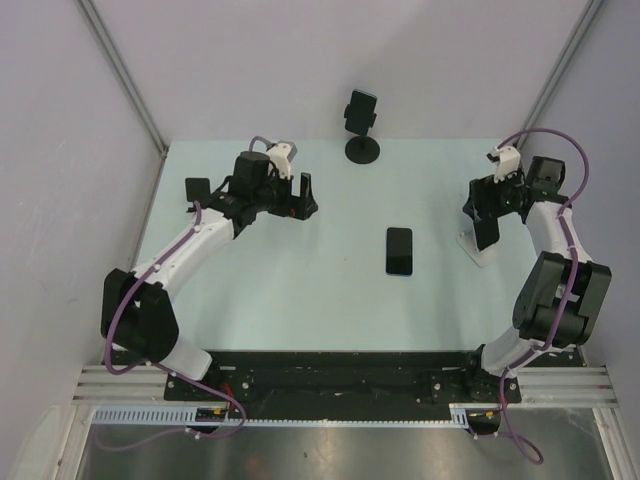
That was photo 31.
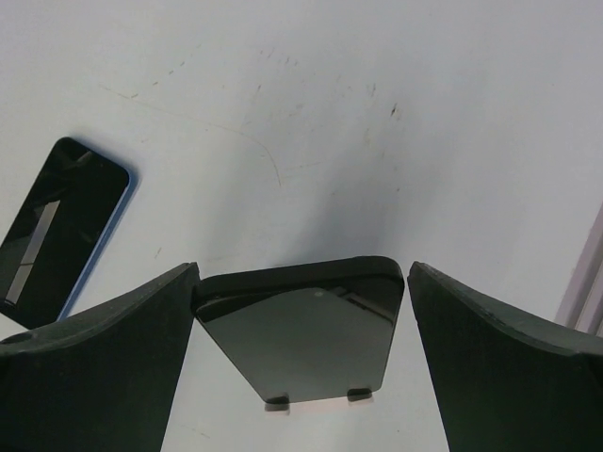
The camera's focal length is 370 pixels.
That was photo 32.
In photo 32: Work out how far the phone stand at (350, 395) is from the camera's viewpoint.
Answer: 8.8 in
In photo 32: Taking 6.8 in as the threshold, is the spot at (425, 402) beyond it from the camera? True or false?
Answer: true
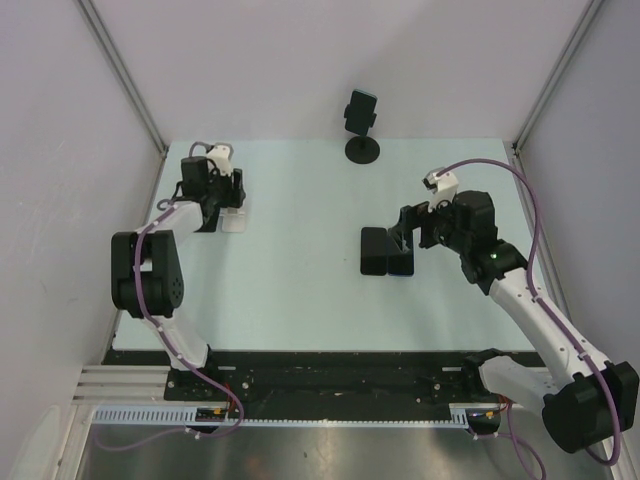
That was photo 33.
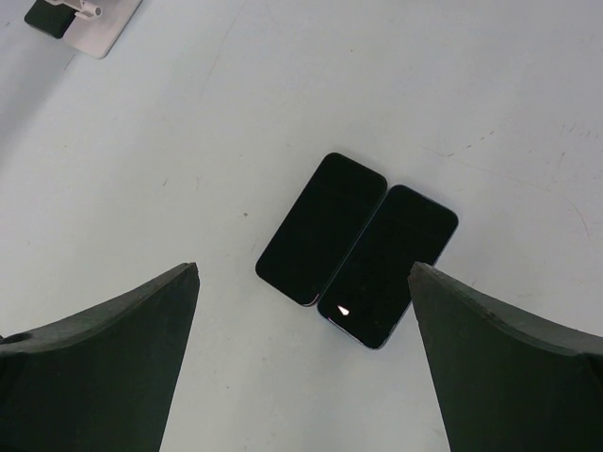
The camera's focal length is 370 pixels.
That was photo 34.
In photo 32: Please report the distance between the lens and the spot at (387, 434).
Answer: 10.8 in
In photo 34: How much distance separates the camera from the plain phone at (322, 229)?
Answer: 14.1 in
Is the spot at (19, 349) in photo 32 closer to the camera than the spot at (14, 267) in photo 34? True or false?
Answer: true
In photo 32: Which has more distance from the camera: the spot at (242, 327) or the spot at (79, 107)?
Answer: the spot at (79, 107)
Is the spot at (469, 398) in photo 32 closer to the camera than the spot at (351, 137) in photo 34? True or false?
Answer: true
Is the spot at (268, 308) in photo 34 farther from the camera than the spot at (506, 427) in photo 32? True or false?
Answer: true
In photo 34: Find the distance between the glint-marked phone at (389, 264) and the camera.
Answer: 13.3 in
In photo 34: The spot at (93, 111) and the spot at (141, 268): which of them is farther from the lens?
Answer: the spot at (93, 111)
